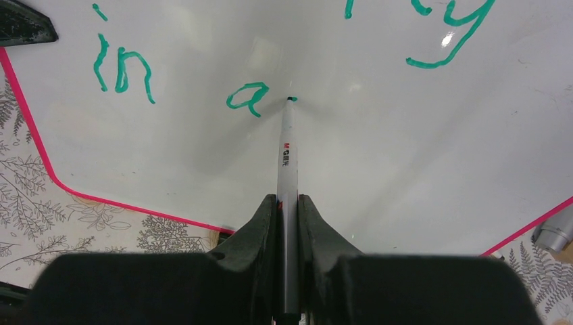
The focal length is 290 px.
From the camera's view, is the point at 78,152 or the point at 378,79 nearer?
the point at 378,79

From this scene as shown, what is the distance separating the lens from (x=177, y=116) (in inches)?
8.01

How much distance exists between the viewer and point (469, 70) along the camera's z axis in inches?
6.48

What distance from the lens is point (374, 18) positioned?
0.495 feet

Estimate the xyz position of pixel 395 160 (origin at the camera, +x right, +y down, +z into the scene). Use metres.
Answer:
(0.078, -0.004, 0.215)

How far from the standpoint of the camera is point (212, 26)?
160 millimetres

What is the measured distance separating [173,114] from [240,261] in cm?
16.1

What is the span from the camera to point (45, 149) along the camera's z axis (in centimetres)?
23.8

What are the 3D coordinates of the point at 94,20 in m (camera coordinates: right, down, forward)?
(-0.109, -0.082, 0.163)

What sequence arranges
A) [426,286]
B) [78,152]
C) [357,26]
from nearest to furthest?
[426,286] → [357,26] → [78,152]

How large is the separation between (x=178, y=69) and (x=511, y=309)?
19.0 cm

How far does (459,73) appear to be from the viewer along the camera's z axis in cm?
16.6

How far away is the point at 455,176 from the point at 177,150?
21.4 centimetres

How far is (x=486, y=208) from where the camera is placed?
0.795 ft

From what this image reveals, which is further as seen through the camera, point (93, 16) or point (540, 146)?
point (540, 146)

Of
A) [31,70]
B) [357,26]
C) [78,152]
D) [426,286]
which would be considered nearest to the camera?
[426,286]

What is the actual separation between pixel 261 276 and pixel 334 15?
13.6cm

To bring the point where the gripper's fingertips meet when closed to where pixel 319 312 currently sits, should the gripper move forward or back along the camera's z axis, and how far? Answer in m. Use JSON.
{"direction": "back", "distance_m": 0.094}

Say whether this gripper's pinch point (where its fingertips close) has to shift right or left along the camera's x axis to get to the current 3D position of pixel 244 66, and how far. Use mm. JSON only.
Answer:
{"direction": "left", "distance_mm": 26}

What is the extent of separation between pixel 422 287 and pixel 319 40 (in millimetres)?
153

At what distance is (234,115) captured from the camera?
0.653ft

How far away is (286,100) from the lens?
0.188 meters

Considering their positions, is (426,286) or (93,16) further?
(93,16)

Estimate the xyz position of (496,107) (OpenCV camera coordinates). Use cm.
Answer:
(12.8, -3.6, 17.9)

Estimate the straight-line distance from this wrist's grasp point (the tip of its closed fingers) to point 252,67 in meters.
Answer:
0.084

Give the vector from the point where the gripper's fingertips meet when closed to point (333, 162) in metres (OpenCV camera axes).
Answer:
(0.034, -0.021, 0.071)

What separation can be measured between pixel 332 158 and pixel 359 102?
4.9 cm
